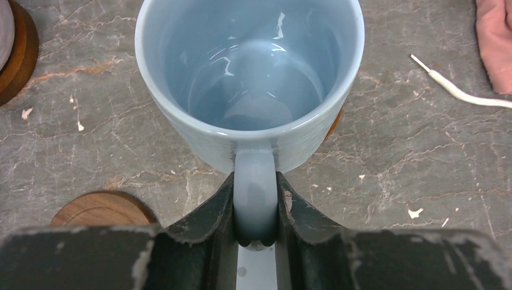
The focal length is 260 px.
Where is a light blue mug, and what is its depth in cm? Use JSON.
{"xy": [249, 63], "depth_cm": 16.0}
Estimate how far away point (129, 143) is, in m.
0.20
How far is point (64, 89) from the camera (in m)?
0.21
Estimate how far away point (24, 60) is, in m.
0.21
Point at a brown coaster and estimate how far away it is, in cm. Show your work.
Pixel: (100, 208)
Opposite edges: (60, 209), (146, 207)
Size in pixels = sqrt((146 - 60)^2 + (209 - 207)^2) = 86 px
Actual size: about 6.4 cm
Depth = focal length * actual size / size in pixels = 260 * 6.4 / 86 = 19.3 cm
